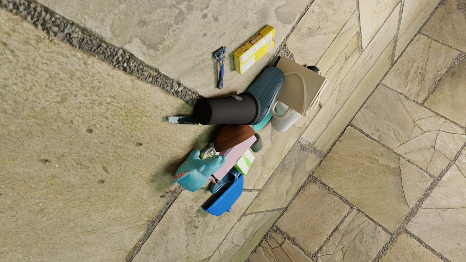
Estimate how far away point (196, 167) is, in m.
1.002
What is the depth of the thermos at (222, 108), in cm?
99.7
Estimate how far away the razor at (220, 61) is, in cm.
91.3
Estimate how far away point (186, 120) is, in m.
0.930
